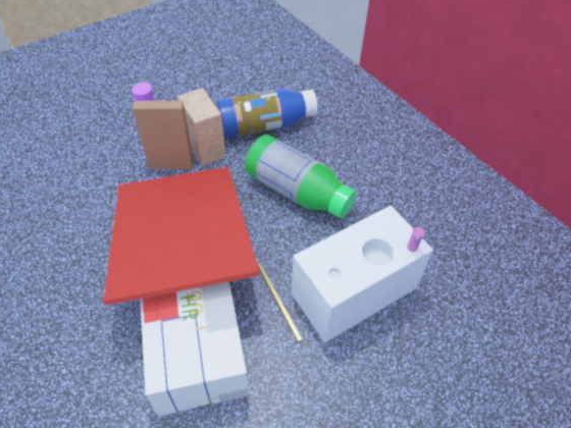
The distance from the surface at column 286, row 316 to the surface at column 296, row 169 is 14.0 cm.
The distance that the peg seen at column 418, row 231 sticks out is 2.2 cm.
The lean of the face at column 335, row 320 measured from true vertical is 0°.
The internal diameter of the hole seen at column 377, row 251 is 2.6 cm.
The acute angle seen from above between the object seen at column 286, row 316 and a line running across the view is 63°.
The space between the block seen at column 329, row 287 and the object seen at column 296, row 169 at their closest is 3.7 cm.
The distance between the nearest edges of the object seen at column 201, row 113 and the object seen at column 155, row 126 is 0.5 cm.
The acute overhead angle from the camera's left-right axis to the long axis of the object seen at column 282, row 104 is 16°.
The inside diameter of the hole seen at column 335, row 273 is 1.0 cm.
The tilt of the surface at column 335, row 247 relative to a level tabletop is 0°.
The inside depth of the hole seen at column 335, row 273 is 0.4 cm.
